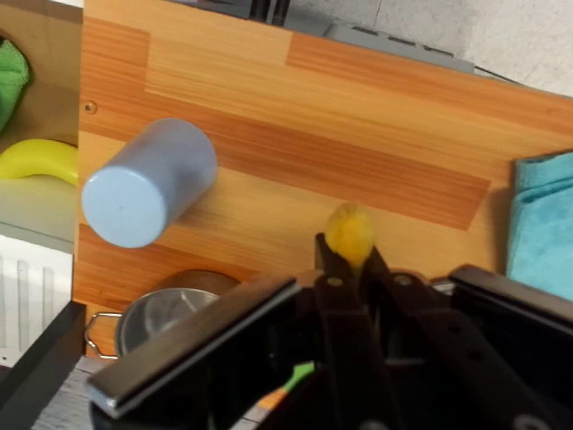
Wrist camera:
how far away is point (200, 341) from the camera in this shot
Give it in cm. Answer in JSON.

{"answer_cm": 9.7}

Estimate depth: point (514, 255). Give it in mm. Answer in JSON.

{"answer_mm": 240}

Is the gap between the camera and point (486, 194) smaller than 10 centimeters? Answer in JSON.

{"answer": false}

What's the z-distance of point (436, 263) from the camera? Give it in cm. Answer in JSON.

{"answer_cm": 25.5}

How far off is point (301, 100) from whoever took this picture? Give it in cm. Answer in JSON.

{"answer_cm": 22.4}

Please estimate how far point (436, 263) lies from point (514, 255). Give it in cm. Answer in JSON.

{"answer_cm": 4.0}

